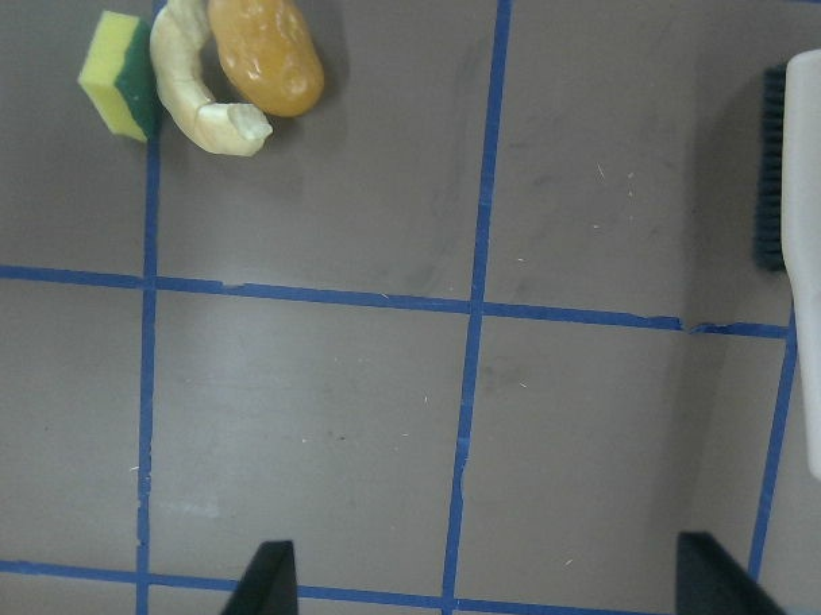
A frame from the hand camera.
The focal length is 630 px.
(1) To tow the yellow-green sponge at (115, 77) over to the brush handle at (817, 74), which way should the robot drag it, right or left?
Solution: right
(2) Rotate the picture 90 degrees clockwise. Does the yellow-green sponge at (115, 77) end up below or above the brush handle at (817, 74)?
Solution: above
